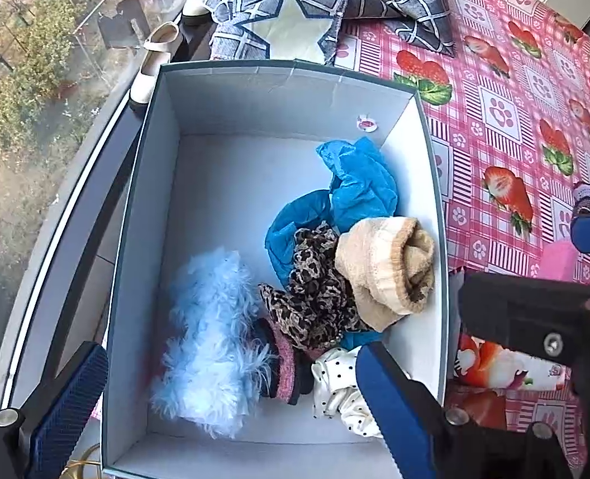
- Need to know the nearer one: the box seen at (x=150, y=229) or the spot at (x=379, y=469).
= spot at (x=379, y=469)
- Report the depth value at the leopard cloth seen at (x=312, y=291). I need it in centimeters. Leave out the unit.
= 23.5
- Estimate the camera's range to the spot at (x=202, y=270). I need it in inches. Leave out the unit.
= 9.5
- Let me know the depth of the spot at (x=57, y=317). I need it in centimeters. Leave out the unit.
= 56.8
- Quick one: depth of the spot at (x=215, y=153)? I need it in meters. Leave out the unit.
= 0.310
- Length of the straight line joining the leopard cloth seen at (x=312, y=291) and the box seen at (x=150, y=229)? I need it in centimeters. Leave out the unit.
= 12.6
